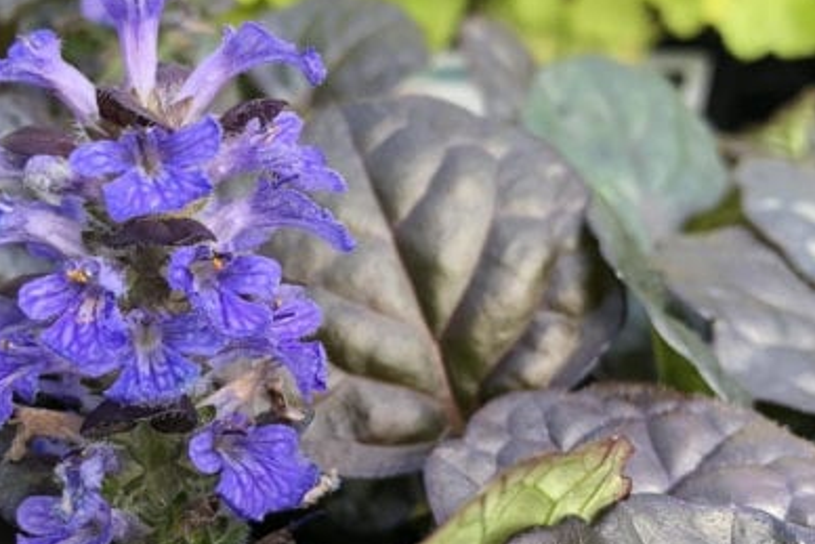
<question>What depth does the camera see the blue flower near (152,169) at?</question>
<answer>approximately 20.4 cm</answer>
<question>Say which is more distant from the camera: the surface at (421,408) or the surface at (238,387).</question>
<answer>the surface at (421,408)</answer>
<question>What depth would a depth sensor at the camera report for the surface at (391,532)?</question>
<answer>approximately 27.5 cm</answer>
<question>i need the depth for the surface at (356,305)</question>
<answer>approximately 27.3 cm</answer>
<question>how far is the blue flower near (152,169) from the surface at (238,387) in real life</question>
<answer>approximately 2.6 cm</answer>
<question>How far apart, point to point, are the surface at (421,408) and the surface at (391,532)?</question>
<answer>approximately 1.6 cm</answer>
